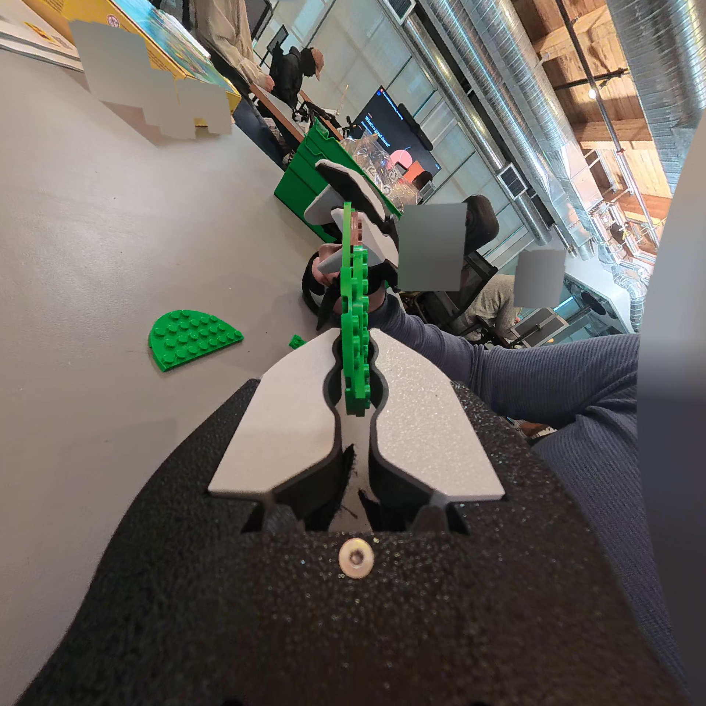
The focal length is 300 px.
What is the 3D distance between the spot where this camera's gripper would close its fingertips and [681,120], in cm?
346.5

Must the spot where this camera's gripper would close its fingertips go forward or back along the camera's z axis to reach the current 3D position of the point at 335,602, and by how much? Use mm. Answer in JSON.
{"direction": "back", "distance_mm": 99}

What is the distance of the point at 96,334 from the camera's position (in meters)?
0.137

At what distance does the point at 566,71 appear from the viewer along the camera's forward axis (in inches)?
152.24

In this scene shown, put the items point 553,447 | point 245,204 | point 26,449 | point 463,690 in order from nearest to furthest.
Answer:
point 463,690, point 26,449, point 553,447, point 245,204

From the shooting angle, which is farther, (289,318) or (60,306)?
(289,318)

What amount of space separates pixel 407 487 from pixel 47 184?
0.250m

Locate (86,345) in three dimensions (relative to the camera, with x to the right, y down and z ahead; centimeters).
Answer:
(-11.7, -0.3, 13.0)

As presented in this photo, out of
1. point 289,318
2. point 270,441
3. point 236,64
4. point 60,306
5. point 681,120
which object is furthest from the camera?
point 681,120

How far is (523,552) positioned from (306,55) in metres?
4.124

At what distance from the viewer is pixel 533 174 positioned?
494.8 centimetres

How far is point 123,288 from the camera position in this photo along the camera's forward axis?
16.3 cm

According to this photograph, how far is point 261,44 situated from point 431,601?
677.4 cm

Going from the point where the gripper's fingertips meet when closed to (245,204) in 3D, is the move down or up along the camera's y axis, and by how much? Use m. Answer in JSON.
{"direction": "up", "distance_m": 0.180}

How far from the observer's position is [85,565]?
9.0cm

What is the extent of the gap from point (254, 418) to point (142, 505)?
0.029 meters

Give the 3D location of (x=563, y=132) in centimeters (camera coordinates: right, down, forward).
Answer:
(282.8, -295.6, 397.9)

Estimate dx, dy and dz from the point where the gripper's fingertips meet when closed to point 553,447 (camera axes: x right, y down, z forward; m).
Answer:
(0.221, 0.113, 0.183)

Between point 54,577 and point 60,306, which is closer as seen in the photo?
point 54,577

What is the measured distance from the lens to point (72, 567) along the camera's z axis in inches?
3.44

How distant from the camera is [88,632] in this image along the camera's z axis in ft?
0.146

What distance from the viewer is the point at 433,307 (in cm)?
248.7

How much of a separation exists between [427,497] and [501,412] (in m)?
0.403

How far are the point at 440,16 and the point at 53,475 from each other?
6020mm

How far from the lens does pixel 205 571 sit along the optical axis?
0.048 metres

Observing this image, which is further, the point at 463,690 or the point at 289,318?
the point at 289,318

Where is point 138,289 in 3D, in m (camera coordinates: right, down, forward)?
(-0.124, -0.036, 0.171)
